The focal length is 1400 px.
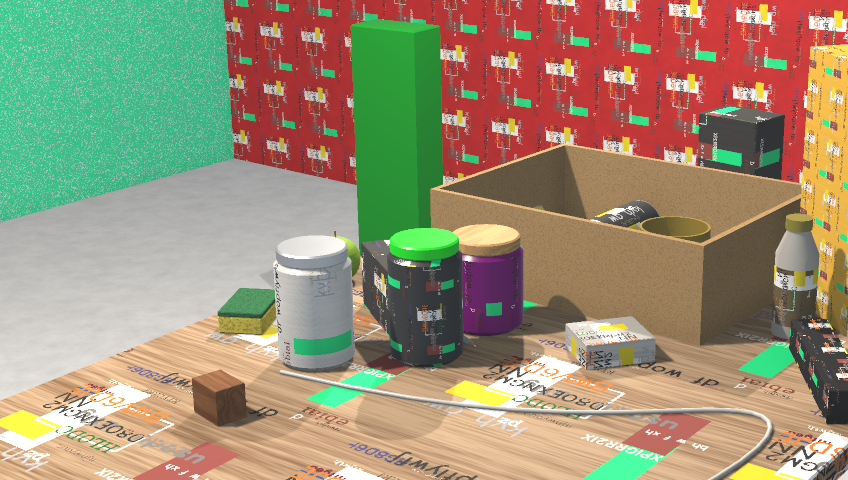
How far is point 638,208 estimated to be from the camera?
1891 millimetres

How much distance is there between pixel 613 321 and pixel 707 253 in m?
0.13

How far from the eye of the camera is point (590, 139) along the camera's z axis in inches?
174.22

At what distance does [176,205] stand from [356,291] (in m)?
3.27

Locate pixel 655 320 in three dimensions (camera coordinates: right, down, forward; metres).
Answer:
(0.270, 0.094, 1.629)

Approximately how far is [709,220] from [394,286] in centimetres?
55.1

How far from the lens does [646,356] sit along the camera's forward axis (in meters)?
1.55

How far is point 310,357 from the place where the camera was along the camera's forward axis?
1.54 metres

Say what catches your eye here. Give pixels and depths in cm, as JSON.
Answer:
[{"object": "bottle", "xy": [795, 275], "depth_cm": 158.5}]

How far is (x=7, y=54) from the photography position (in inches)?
185.78

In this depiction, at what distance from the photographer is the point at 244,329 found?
1.66 meters

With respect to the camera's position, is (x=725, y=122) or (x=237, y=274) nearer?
(x=725, y=122)

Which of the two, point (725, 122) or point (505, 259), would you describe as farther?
point (725, 122)

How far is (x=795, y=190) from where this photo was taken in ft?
5.89

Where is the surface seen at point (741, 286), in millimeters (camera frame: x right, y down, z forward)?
(375, 55, 1652)

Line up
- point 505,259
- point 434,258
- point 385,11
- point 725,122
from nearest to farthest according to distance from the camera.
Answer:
1. point 434,258
2. point 505,259
3. point 725,122
4. point 385,11

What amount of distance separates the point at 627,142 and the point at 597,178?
2.38 meters

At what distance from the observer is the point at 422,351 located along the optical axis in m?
1.54
